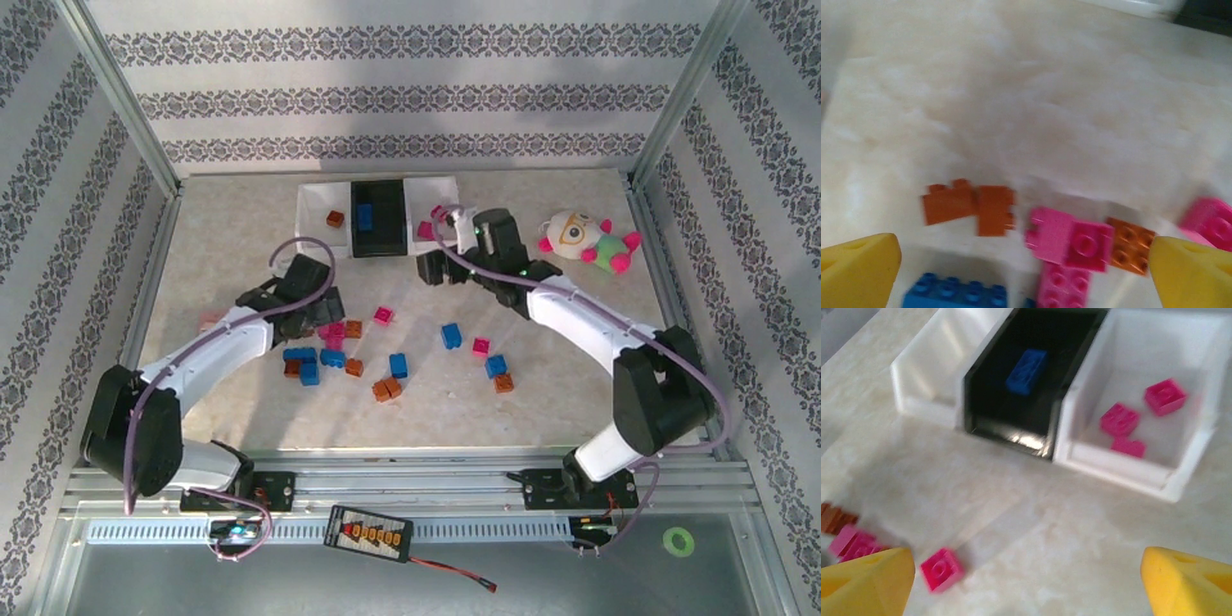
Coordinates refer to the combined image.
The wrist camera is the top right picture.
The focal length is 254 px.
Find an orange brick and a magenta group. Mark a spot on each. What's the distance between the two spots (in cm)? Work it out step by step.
Orange brick: at (1132, 244), depth: about 17.1 cm
Magenta group: at (1068, 239), depth: about 15.9 cm
Offset across the image: about 4.6 cm
Depth offset = 17.1 - 15.9 = 1.2 cm
Straight-line distance = sqrt(offset across the image^2 + depth offset^2) = sqrt(4.6^2 + 1.2^2) = 4.8 cm
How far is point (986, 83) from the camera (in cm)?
19.9
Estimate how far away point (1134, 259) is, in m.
0.169
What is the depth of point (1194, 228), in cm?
17.7
